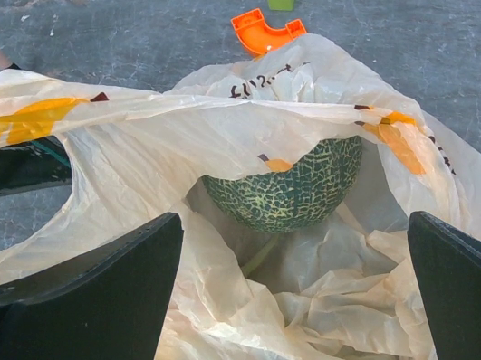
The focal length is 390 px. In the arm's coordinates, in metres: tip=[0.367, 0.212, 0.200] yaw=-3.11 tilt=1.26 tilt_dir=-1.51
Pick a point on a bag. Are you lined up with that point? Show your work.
Bag: at (125, 133)
Going straight down, the gripper lands at: (317, 274)
Offset right in the picture ≈ -0.083 m
Offset up in the picture ≈ 0.048 m
Picture right, in the arm's axes = (cos(yaw), sin(yaw)) = (cos(-3.11), sin(-3.11)) = (-1.000, -0.032)
Picture up, in the arm's axes = (-sin(yaw), cos(yaw)) = (0.032, -1.000)
Move = offset right × picture right + offset up × picture up = -0.083 × (-1.000, -0.032) + 0.048 × (0.032, -1.000) = (0.085, -0.045) m
New position = tip + move = (0.367, 0.212) + (0.085, -0.045) = (0.452, 0.167) m
Distance to move = √(0.085² + (-0.045)²) = 0.096 m
Lined up (within 0.02 m)? 0.096 ≥ 0.02, so no
